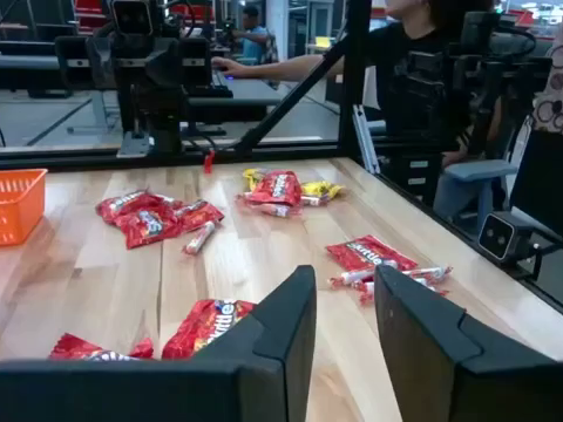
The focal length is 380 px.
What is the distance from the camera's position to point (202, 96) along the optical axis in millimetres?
1015

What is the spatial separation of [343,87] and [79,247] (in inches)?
21.37

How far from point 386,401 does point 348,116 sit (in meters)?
0.602

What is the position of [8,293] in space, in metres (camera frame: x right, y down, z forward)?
(-0.254, 0.078, 0.374)

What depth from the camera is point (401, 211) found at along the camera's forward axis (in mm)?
551

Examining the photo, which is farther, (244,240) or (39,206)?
(39,206)

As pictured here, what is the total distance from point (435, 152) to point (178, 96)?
0.557 meters

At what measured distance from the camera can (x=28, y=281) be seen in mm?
391

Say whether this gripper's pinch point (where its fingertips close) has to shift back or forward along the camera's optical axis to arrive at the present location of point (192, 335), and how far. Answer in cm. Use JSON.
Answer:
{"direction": "forward", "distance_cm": 20.1}

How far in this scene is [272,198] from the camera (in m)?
0.555

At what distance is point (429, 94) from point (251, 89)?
0.561m

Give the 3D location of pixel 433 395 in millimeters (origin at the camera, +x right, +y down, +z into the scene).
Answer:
(27, 33, 65)

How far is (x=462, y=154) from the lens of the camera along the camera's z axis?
2.810 feet

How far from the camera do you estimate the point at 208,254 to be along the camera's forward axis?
43.8 cm

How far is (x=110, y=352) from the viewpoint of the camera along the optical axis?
0.281 meters

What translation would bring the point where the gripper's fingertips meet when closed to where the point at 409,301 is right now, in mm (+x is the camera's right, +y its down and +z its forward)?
(8, -1, -30)

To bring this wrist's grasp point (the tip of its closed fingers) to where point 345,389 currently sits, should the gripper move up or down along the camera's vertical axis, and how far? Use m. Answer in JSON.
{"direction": "down", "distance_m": 0.109}

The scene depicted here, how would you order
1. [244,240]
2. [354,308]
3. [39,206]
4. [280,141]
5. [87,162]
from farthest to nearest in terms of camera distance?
[280,141] > [87,162] > [39,206] > [244,240] > [354,308]

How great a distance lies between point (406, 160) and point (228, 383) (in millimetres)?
850

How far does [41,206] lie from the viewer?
0.515 metres

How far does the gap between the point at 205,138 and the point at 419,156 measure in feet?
1.519

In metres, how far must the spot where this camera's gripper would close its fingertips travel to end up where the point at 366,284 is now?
0.277

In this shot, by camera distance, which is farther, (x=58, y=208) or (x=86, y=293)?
(x=58, y=208)

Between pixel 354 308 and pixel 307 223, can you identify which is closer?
pixel 354 308

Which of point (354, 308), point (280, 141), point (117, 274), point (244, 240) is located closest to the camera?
point (354, 308)

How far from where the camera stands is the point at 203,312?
337 millimetres

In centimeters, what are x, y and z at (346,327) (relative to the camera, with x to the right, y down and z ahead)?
(5.8, 10.2, 32.9)
